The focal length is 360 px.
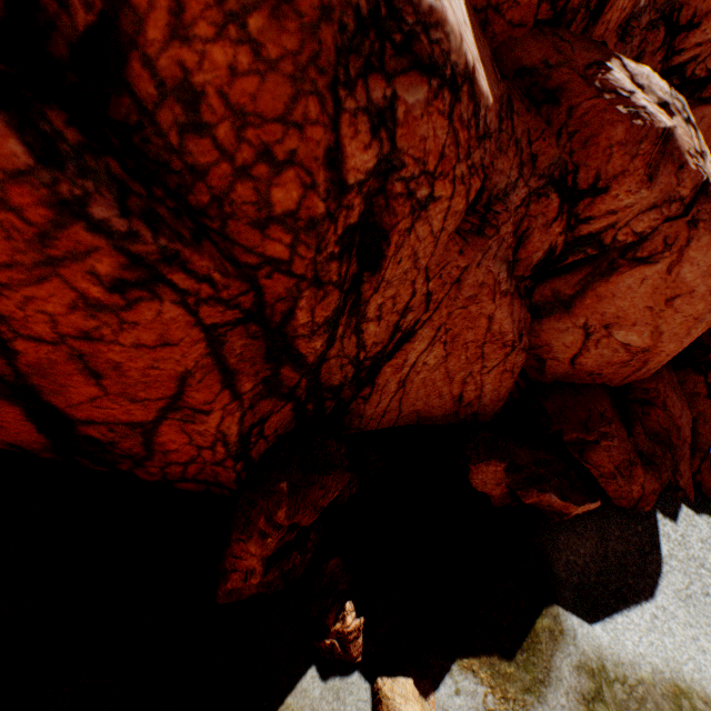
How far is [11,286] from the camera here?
5.13 meters

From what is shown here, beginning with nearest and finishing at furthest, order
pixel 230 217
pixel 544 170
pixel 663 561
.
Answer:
1. pixel 230 217
2. pixel 544 170
3. pixel 663 561

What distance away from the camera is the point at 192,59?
4914mm

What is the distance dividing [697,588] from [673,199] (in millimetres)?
17510

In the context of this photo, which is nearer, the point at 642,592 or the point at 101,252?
the point at 101,252

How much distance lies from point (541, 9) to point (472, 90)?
30.5ft

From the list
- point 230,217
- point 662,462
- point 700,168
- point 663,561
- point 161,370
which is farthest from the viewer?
point 662,462

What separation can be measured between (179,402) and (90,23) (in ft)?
19.7

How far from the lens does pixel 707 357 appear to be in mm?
23625

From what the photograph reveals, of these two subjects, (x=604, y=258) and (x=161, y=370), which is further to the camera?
(x=604, y=258)

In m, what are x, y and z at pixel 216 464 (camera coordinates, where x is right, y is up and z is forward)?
(-3.50, -2.75, 8.92)

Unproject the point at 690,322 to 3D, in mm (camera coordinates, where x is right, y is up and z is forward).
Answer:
(16974, 1661, 18016)

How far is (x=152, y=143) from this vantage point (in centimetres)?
552

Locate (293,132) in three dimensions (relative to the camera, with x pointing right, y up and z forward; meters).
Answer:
(-0.93, 3.35, 5.34)

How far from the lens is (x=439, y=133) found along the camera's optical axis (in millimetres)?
7043

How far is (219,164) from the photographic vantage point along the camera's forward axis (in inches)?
220

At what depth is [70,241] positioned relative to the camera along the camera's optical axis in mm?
4895

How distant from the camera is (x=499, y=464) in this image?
42.0ft

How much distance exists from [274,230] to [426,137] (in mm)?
3498

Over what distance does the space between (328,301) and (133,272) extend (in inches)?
134

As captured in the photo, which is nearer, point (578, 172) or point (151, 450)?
point (151, 450)

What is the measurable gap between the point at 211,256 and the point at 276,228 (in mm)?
1149

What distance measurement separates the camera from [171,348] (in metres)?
6.43
